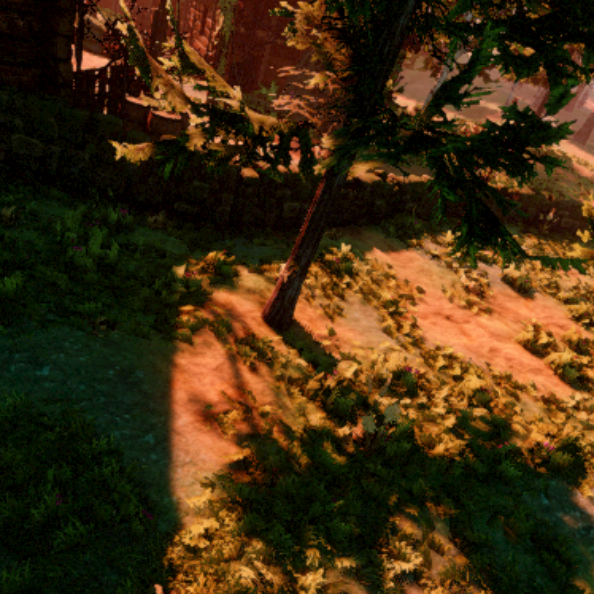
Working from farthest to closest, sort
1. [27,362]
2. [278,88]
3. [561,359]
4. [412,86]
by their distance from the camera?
[412,86] → [278,88] → [561,359] → [27,362]

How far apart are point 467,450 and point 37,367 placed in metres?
4.90

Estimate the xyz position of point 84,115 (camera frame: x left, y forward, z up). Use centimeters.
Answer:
(326, 813, 272)

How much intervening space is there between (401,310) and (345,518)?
15.9 ft

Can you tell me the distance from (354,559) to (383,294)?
5408 mm

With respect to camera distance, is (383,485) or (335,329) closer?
(383,485)

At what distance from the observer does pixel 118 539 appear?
11.8 feet

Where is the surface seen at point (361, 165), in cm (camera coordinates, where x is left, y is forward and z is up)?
(-46, 391, 92)

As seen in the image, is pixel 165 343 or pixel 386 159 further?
pixel 165 343

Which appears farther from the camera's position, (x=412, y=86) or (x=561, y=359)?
(x=412, y=86)

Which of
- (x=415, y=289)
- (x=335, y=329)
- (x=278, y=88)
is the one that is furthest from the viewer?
(x=278, y=88)

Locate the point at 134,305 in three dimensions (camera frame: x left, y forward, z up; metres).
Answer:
(2.03, 6.27, -0.14)

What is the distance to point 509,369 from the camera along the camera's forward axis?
830cm

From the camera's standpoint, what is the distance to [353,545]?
4355mm

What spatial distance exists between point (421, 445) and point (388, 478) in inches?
33.7

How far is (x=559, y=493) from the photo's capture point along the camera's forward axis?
19.9ft

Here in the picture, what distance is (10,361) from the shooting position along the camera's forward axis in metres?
4.80

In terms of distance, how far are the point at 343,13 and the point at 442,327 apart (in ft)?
16.0

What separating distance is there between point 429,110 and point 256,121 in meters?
1.57

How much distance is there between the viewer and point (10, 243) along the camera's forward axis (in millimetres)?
6559

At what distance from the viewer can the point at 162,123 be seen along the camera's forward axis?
34.9 ft

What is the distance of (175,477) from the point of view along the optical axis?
4.29 metres

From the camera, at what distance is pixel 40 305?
572 cm
